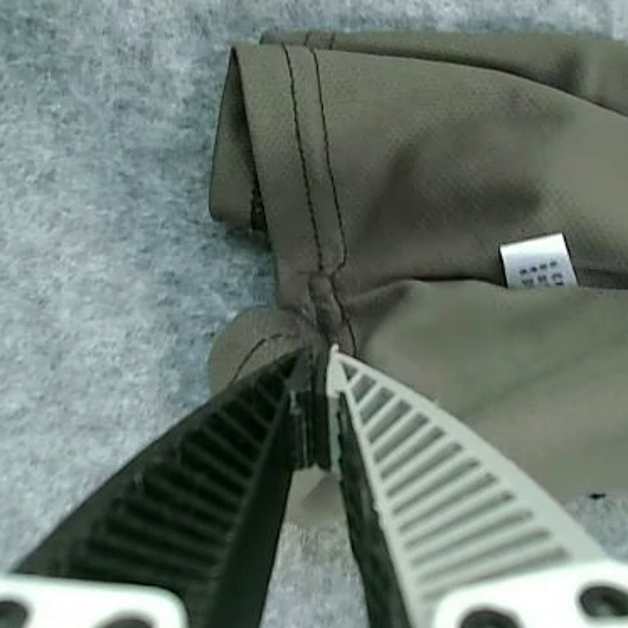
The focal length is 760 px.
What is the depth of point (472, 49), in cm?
20.2
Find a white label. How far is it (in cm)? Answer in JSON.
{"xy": [541, 261], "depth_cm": 20.3}
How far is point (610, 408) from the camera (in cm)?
19.5
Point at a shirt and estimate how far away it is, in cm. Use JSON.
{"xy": [529, 189], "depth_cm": 19.8}
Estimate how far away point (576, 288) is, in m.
0.204
